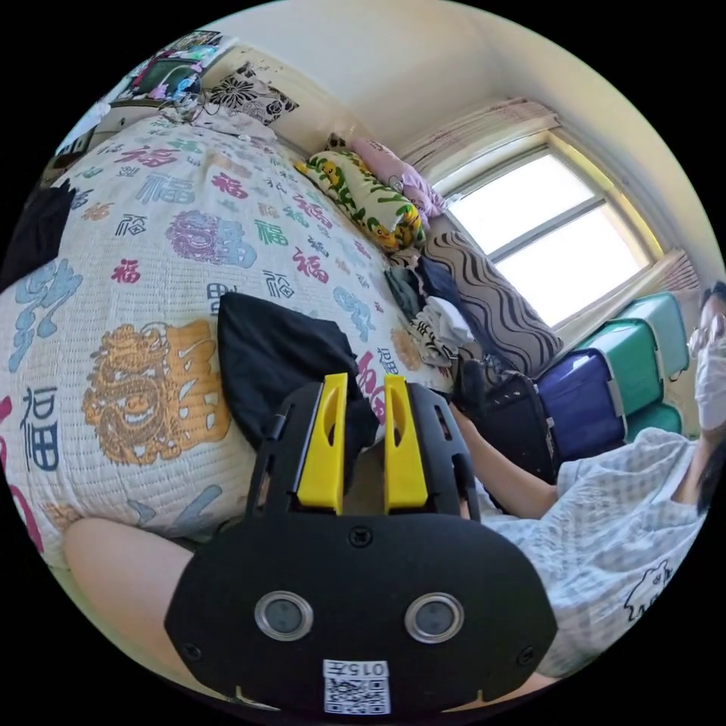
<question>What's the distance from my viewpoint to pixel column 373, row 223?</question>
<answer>Looks like 1122 mm.</answer>
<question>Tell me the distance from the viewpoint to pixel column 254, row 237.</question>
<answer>That's 407 mm.</answer>
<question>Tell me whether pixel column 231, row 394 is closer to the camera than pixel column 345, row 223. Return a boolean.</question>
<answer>True</answer>
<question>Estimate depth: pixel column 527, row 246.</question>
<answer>1271 mm, roughly.</answer>
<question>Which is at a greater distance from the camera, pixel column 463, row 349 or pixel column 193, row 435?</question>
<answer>That's pixel column 463, row 349.</answer>
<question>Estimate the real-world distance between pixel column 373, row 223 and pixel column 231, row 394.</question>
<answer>My estimate is 1307 mm.</answer>
